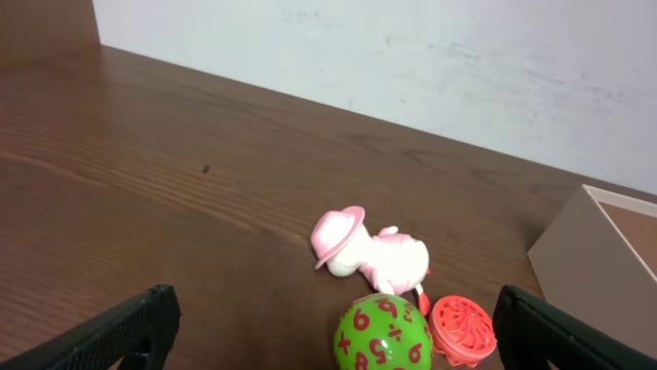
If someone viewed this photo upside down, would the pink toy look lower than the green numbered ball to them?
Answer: Yes.
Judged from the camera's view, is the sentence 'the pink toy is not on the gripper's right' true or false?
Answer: False.
